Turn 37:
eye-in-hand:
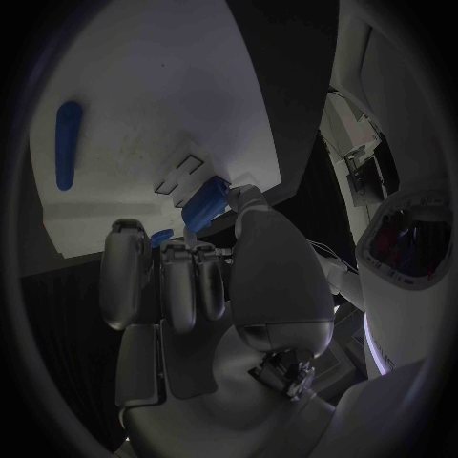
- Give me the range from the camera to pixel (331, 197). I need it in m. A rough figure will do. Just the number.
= 1.00
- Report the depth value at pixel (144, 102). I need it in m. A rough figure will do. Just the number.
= 0.05
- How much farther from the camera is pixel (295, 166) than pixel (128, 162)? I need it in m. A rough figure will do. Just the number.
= 0.16
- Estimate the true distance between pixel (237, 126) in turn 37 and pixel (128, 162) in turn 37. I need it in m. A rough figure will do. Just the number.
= 0.10
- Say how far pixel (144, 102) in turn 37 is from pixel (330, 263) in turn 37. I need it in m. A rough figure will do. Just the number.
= 0.62
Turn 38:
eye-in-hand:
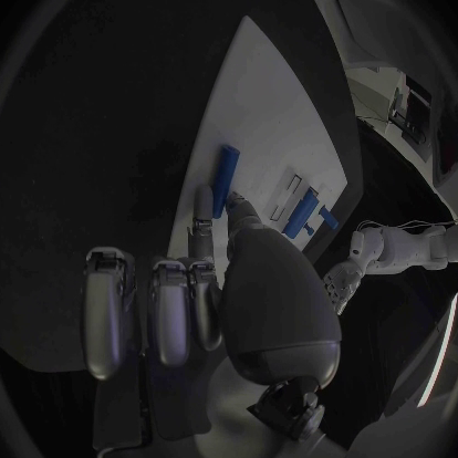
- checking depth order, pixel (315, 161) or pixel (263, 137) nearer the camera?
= pixel (263, 137)
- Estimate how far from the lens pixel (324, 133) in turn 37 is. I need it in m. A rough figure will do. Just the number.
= 0.98
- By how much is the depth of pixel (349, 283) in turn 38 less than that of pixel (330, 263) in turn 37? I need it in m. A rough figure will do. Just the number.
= 0.10
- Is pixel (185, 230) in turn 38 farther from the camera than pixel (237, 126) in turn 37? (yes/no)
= yes
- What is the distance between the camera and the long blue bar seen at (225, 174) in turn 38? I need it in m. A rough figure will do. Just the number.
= 0.12
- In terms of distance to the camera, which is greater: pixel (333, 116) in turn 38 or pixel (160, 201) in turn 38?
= pixel (333, 116) in turn 38
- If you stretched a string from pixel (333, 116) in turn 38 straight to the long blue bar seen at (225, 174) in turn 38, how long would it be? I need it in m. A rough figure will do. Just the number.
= 0.18
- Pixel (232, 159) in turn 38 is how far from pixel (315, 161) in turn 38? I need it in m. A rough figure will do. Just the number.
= 0.15
